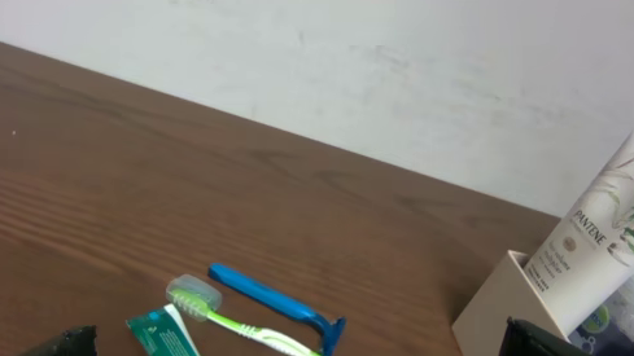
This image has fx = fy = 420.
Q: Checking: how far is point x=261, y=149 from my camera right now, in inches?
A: 21.5 in
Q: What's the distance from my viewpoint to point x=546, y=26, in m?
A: 0.547 m
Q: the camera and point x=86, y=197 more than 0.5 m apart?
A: No
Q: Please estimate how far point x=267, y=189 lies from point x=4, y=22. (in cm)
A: 44.9 cm
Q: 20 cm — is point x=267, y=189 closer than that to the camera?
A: No
